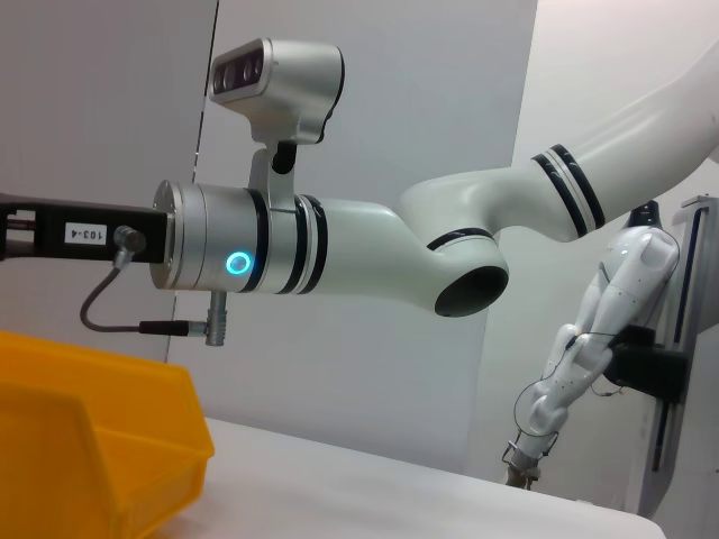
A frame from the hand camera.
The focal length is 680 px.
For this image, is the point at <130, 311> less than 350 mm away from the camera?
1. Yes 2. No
2
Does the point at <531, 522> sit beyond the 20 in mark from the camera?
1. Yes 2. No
1
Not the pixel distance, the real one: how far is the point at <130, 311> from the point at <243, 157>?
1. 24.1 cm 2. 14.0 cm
1
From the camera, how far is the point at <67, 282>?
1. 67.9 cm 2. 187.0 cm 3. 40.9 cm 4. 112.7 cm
1
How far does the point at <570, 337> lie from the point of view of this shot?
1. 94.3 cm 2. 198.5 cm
2
